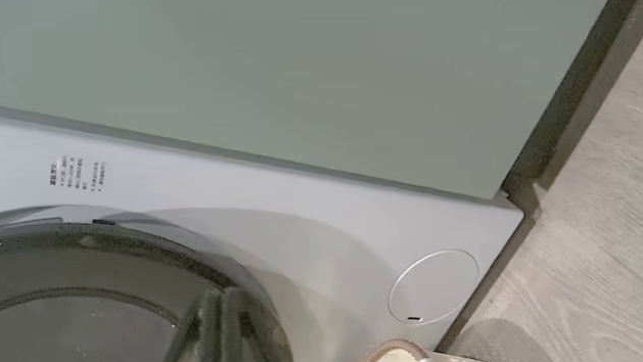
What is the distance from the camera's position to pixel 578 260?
557mm

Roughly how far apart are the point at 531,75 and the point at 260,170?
10.29 inches

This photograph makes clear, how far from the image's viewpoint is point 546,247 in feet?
1.95

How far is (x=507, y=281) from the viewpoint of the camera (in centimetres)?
63.1

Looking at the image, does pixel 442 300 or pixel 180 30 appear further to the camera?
pixel 442 300

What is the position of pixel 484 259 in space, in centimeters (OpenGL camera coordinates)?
(18.2, -9.1, -60.9)

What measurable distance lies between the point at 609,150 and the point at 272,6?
374 mm

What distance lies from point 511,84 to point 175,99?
0.31 m

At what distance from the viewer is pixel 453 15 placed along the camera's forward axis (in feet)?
1.50

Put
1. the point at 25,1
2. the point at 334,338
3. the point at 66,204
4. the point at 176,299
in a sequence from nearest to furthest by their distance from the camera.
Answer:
1. the point at 25,1
2. the point at 66,204
3. the point at 176,299
4. the point at 334,338

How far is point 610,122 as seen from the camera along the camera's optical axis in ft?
1.86

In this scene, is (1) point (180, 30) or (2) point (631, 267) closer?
(1) point (180, 30)

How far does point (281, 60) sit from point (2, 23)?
0.700 feet

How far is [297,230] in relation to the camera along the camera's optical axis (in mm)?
505

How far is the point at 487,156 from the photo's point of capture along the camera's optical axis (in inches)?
21.09

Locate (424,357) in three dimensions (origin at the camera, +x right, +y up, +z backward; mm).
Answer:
(100, -174, -503)

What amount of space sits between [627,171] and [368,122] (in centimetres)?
26.0

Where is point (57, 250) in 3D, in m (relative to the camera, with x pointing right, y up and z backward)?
(-0.226, -0.057, -0.395)

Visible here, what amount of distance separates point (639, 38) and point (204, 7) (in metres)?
0.43

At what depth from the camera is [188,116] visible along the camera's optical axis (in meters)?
0.42

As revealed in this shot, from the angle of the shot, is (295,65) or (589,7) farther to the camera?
(589,7)

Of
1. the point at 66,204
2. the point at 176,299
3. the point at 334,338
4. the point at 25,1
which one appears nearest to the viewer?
the point at 25,1

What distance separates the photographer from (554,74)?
51.7 cm
